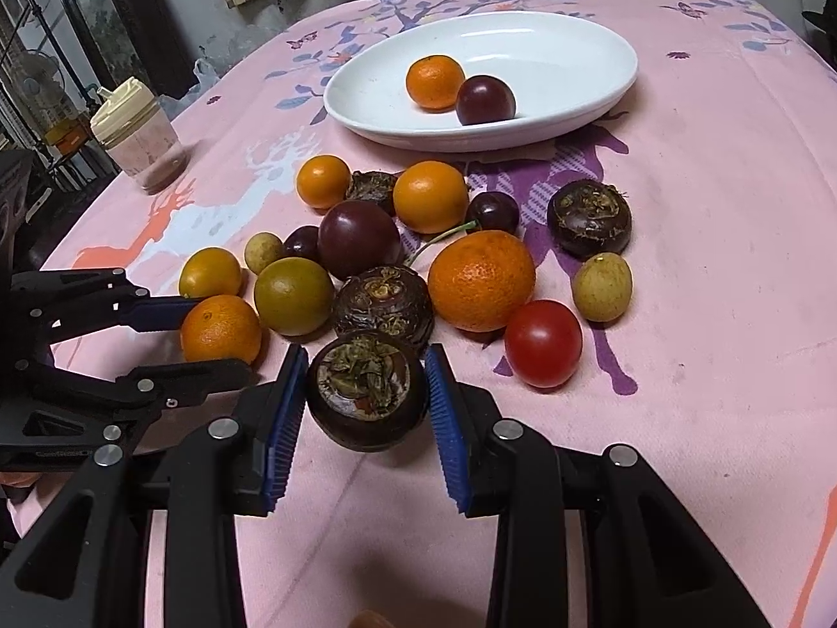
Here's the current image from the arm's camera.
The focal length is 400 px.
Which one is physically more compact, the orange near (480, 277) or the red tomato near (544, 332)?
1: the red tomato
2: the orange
1

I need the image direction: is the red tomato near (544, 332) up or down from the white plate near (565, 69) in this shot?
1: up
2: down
2

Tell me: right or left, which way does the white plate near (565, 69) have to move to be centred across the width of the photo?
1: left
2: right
1

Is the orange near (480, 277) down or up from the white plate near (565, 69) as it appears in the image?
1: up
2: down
2

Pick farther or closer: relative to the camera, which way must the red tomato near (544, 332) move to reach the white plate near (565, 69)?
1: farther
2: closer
1

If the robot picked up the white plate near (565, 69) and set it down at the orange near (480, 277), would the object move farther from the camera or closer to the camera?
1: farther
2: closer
2

